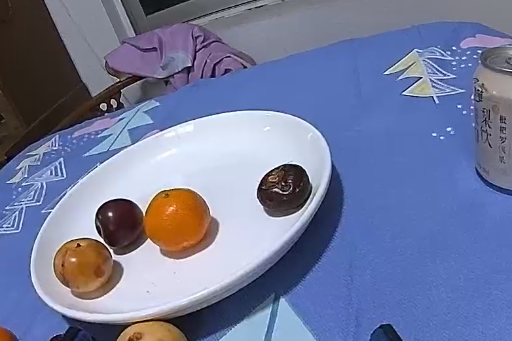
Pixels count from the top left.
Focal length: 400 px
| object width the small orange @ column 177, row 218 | 4.8 cm |
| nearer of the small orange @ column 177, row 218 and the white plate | the small orange |
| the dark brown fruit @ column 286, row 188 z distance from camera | 27.7 cm |
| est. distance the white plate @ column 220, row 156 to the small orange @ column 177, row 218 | 12.9 cm |
